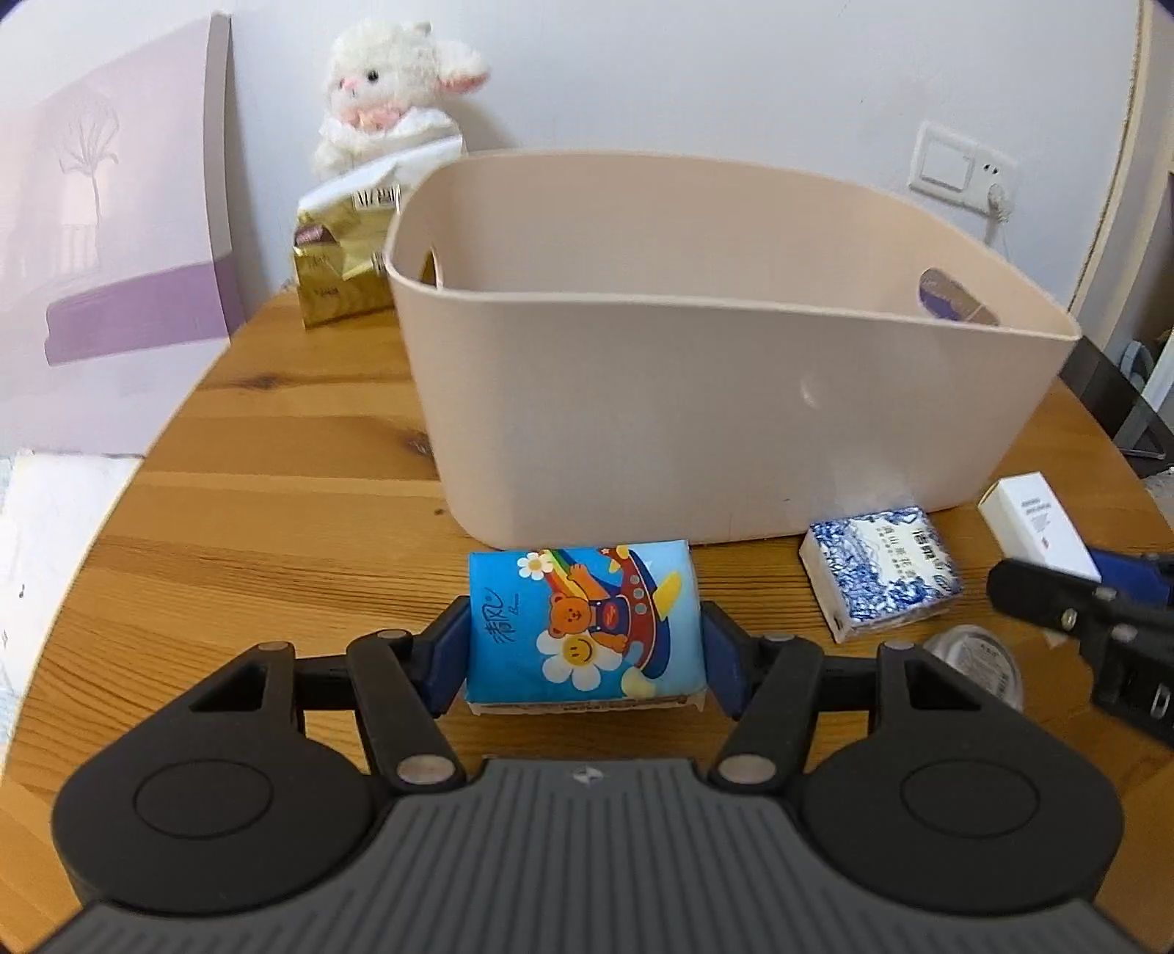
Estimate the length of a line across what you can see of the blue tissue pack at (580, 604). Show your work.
Physical span ≈ 4.1 cm
Edges: (577, 548), (587, 708)
Span in pixels = √((587 − 577)² + (708 − 548)²) = 160 px
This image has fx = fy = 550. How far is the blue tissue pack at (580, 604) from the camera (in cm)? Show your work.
Depth = focal length × physical span / span in pixels = 550 × 4.1 / 160 = 14.1 cm
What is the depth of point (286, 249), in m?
0.541
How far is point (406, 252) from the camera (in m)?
0.179
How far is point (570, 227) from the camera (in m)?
0.295
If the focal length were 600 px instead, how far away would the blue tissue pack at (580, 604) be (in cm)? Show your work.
Depth = focal length × physical span / span in pixels = 600 × 4.1 / 160 = 15.4 cm
